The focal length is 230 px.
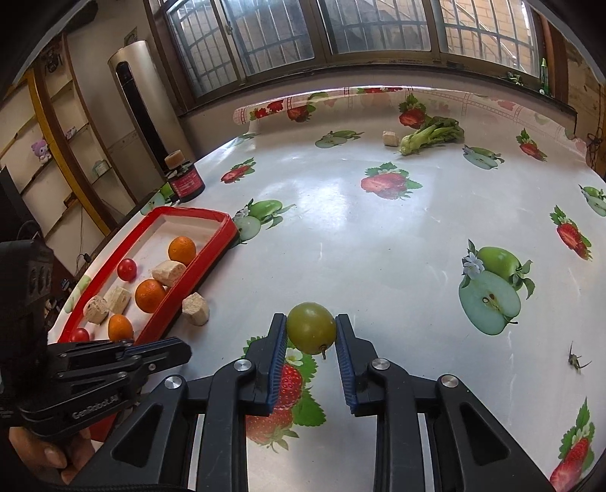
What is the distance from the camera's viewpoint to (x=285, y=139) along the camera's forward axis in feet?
1.49

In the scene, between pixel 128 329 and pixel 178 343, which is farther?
pixel 128 329

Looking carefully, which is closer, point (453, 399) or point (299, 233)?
point (453, 399)

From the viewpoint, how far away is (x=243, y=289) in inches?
8.04

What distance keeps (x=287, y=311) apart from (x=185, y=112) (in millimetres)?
2161

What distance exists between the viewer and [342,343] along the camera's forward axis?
93 millimetres

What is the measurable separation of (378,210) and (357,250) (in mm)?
61

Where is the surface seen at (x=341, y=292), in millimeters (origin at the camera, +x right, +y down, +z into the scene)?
(25, 25, 180)

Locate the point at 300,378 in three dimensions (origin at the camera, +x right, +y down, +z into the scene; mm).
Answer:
(-6, 79, 142)

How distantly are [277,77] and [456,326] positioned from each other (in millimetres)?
1564

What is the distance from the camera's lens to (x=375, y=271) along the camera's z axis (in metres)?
0.18

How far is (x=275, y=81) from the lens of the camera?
1.09 meters

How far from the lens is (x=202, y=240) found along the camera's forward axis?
0.27 meters

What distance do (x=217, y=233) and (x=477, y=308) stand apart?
23.5cm

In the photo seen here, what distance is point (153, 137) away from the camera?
4.417ft

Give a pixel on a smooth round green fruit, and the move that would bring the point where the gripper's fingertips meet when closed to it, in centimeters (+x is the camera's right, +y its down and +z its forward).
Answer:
(311, 327), offset (0.0, -0.6, -2.5)

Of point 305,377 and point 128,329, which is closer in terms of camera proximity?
point 305,377

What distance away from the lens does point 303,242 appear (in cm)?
22.5
